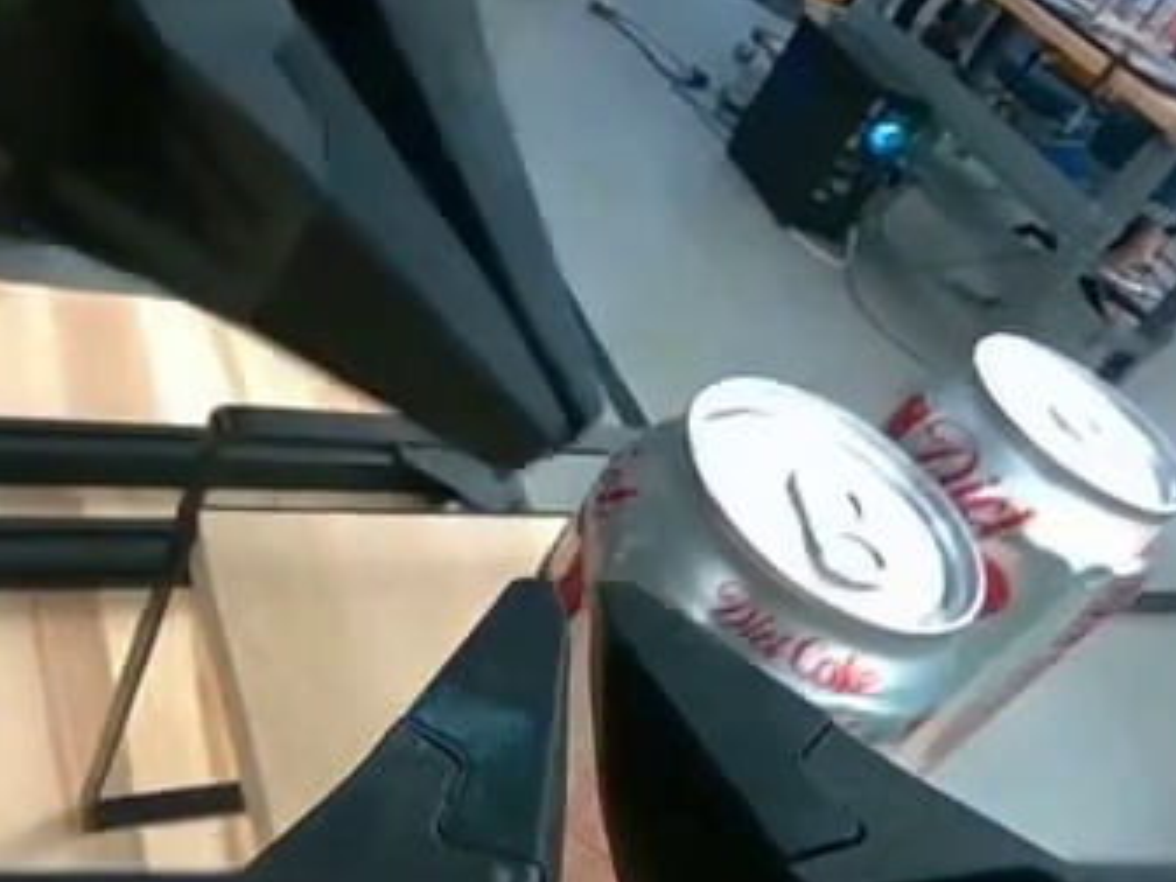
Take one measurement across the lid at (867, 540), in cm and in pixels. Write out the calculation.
Physical size ≈ 5.3 cm
Edge pixels: (713, 386), (953, 626)
Size in pixels = sqrt((953 - 713)^2 + (626 - 386)^2) = 339 px
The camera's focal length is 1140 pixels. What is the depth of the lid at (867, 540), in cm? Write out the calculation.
Distance = focal length * physical size / size in pixels = 1140 * 5.3 / 339 = 17.8 cm
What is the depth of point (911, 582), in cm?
17.6
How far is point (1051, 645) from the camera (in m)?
0.25
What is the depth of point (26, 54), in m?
0.12
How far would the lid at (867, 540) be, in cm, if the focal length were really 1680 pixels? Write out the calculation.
Distance = focal length * physical size / size in pixels = 1680 * 5.3 / 339 = 26.3 cm
